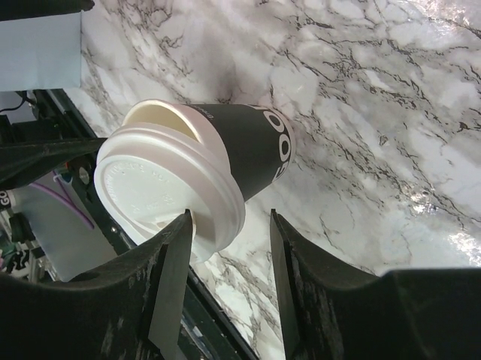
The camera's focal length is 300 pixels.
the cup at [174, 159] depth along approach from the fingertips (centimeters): 1.5
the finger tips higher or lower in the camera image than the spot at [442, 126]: lower
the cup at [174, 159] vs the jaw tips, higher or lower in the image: higher
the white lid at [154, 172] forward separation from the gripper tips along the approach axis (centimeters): 1.3
